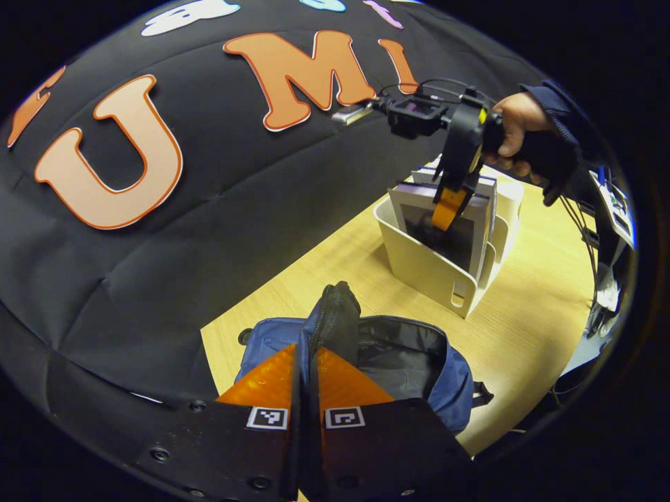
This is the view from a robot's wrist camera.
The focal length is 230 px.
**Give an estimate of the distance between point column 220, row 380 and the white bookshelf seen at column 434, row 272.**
The segment joining point column 220, row 380 and the white bookshelf seen at column 434, row 272 has a length of 22.1 inches.

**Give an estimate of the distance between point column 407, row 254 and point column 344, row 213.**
The segment joining point column 407, row 254 and point column 344, row 213 has a length of 12.7 inches.

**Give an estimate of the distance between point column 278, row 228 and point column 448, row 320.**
The segment joining point column 278, row 228 and point column 448, row 320 has a length of 18.4 inches.

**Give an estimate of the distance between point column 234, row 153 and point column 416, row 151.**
The segment joining point column 234, row 153 and point column 416, row 151 has a length of 26.4 inches.

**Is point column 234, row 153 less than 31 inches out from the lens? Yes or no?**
yes

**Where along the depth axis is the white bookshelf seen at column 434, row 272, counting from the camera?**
Measured from the camera, the white bookshelf seen at column 434, row 272 is 14.6 inches away.

